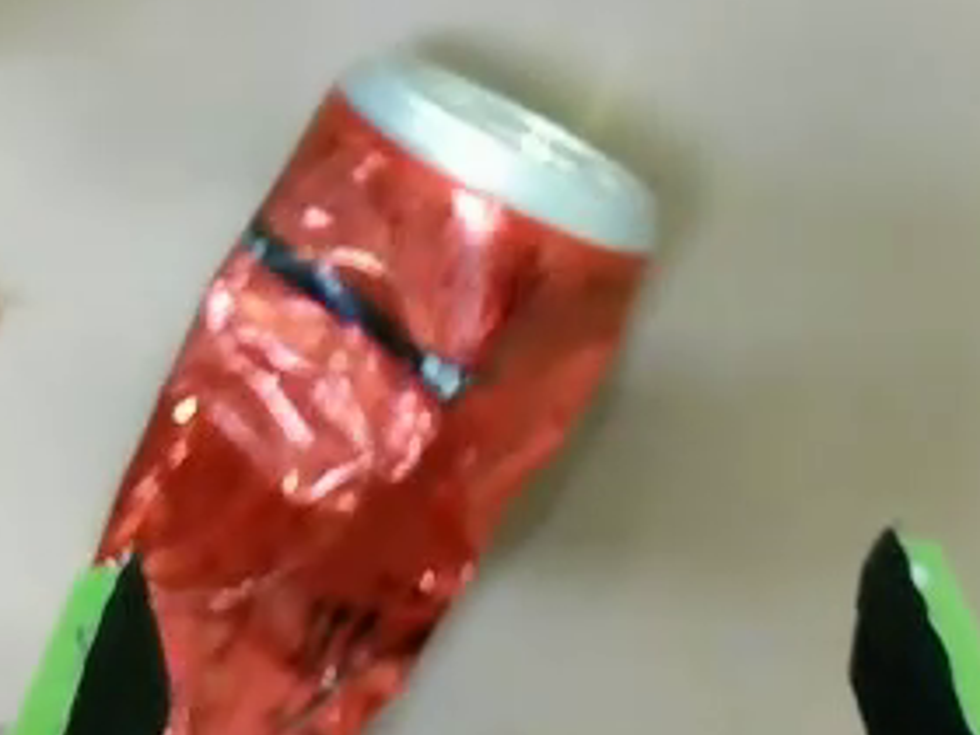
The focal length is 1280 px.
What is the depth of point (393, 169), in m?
0.16
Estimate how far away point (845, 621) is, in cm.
19.9
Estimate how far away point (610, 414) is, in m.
0.20
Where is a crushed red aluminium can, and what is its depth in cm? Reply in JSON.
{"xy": [414, 320], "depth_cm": 16.2}
